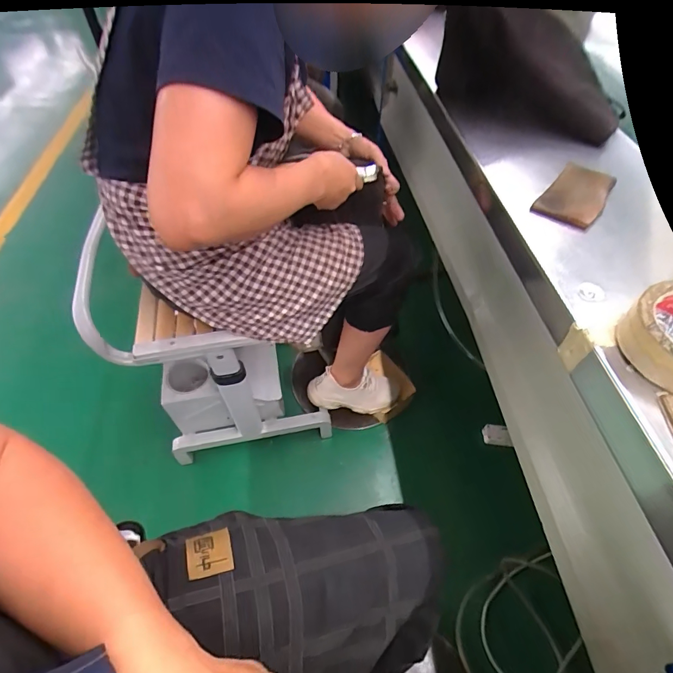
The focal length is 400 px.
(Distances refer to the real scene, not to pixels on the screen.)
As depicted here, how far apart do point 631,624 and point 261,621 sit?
557 millimetres

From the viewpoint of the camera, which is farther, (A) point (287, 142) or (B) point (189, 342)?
(B) point (189, 342)

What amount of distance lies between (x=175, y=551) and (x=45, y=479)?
0.517ft

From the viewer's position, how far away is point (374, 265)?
27.93 inches

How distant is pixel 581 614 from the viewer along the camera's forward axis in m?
0.65

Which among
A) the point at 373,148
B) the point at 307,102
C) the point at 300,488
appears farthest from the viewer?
the point at 300,488

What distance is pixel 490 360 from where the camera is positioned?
38.22 inches

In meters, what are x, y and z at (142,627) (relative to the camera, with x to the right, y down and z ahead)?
(-0.134, 0.201, 0.280)

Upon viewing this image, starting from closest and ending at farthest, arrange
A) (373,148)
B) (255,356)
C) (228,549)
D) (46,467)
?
1. (46,467)
2. (228,549)
3. (373,148)
4. (255,356)

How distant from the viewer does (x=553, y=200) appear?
1.616ft

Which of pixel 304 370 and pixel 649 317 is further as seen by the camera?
pixel 304 370

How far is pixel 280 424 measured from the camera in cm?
100.1

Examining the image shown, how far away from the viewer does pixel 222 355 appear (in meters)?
0.72

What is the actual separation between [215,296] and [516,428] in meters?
0.70

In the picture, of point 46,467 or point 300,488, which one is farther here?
point 300,488

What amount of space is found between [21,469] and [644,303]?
52.8cm

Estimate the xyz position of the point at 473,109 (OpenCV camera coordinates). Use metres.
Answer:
(0.247, -0.411, 0.732)

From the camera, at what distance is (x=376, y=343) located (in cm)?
86.8

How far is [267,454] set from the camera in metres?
1.06

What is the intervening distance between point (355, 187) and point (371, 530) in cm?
46.7

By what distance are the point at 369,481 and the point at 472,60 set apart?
922mm

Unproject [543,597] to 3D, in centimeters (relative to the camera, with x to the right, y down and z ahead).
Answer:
(41.7, 52.5, 81.4)

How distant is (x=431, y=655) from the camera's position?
800mm
